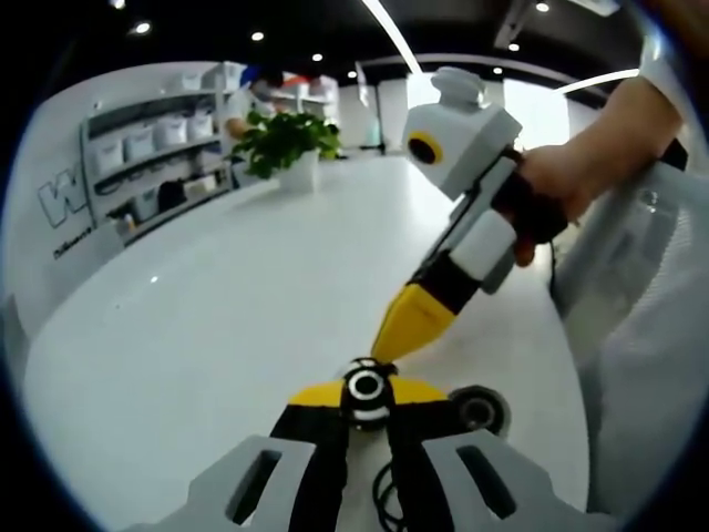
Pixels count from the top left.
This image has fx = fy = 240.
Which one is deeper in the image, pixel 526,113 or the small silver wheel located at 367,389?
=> Pixel 526,113.
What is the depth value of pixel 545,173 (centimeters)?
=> 10.7 centimeters.
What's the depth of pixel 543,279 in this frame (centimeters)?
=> 21.1 centimeters.
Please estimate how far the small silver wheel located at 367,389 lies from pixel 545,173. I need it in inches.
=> 6.8 inches.
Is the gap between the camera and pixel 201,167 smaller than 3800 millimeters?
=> Yep.
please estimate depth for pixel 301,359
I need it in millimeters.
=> 163 millimeters.
